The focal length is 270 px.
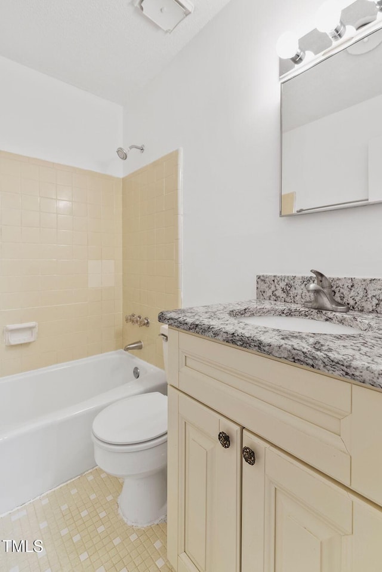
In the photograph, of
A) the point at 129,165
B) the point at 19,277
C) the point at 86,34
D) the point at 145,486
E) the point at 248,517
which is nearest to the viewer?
the point at 248,517

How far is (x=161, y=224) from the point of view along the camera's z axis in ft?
6.06

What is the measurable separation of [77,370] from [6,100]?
6.16 ft

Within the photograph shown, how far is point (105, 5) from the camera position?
134 centimetres

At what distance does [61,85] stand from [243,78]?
55.4 inches

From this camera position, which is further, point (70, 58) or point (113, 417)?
point (70, 58)

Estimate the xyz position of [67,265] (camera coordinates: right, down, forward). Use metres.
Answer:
(-0.92, -0.15, 2.02)

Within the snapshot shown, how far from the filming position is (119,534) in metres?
1.14

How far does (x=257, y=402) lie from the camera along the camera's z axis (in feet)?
2.03

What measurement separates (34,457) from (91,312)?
3.43 feet

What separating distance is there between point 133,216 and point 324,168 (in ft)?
4.86

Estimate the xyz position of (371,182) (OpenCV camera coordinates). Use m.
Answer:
(0.59, -0.34, 0.89)

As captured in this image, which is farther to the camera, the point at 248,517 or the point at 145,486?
the point at 145,486

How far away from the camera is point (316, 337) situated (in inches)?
23.2

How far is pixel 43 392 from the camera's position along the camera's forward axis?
6.15ft

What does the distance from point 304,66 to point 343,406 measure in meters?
1.21

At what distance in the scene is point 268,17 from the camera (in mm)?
1167

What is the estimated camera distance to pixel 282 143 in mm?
1125

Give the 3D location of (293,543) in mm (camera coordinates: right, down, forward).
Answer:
(212, 530, 558)

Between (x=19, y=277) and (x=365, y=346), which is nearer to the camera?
(x=365, y=346)

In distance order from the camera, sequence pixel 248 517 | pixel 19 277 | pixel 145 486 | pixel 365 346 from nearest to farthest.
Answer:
pixel 365 346 → pixel 248 517 → pixel 145 486 → pixel 19 277

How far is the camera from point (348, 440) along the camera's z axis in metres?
0.46

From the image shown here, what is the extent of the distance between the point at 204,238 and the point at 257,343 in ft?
3.39
